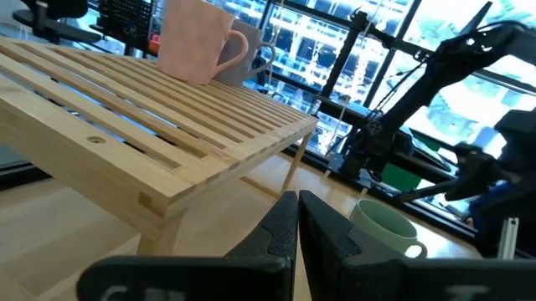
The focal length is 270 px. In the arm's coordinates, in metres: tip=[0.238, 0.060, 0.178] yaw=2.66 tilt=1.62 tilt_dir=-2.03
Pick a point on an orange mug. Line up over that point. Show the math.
Orange mug: at (196, 33)
Spot straight below the gripper: (274, 244)
Gap right in the picture ≈ -0.128 m
Gap up in the picture ≈ 0.254 m
Picture right, in the arm's axes = (cos(yaw), sin(yaw)) = (cos(2.66), sin(2.66)) = (-0.886, 0.463)
Picture up, in the arm's axes = (-sin(yaw), cos(yaw)) = (-0.463, -0.886)
Move = gap right × picture right + gap up × picture up = -0.128 × (-0.886, 0.463) + 0.254 × (-0.463, -0.886) = (-0.004, -0.284) m
New position = tip + move = (0.238, 0.060) + (-0.004, -0.284) = (0.234, -0.224) m
Length of the move = √((-0.004)² + (-0.284)²) = 0.284 m
Lined up already (within 0.02 m)? 0.284 ≥ 0.02, so no
